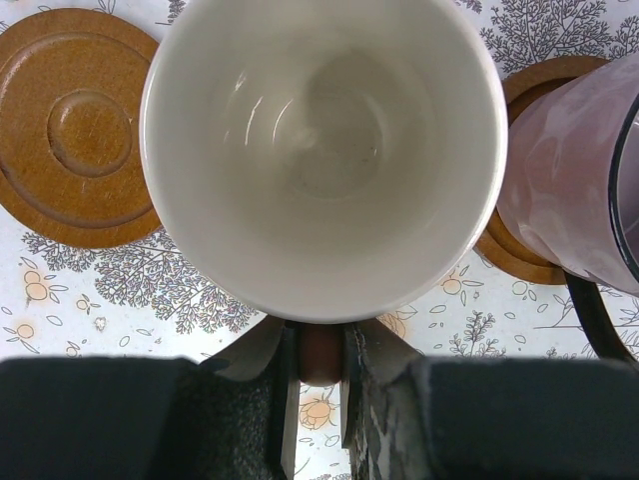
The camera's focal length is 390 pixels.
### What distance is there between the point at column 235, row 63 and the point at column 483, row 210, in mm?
My estimate is 70 millimetres.

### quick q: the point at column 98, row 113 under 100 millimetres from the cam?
No

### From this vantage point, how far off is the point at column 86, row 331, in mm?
The camera is 210 millimetres from the point at column 86, row 331.

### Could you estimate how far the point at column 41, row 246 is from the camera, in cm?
Around 20.1 centimetres.

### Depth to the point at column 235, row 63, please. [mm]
97 millimetres, roughly.

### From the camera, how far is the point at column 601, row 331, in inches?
Estimated at 6.4 inches.

